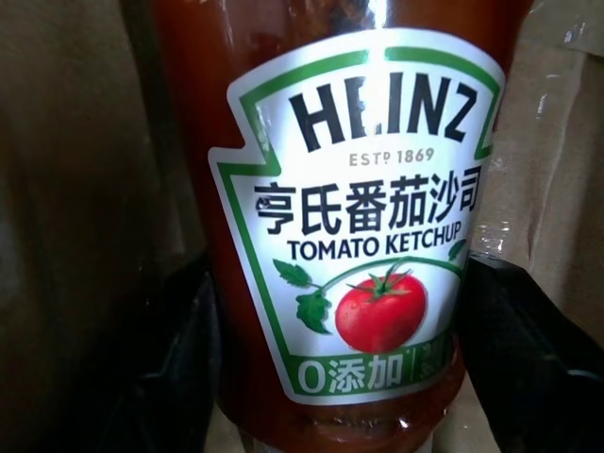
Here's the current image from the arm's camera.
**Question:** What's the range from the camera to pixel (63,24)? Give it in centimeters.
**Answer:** ~7.1 centimetres.

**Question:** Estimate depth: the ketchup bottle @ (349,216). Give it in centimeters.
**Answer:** ~6.2 centimetres.

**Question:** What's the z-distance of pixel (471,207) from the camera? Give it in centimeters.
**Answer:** ~7.1 centimetres.

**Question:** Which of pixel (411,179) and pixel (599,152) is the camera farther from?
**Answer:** Pixel (599,152).

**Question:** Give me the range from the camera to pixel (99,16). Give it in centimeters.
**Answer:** ~7.5 centimetres.

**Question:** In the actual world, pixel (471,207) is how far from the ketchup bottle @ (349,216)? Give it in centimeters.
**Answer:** ~2.6 centimetres.

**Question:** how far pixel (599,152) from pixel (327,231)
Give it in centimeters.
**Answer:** ~8.9 centimetres.

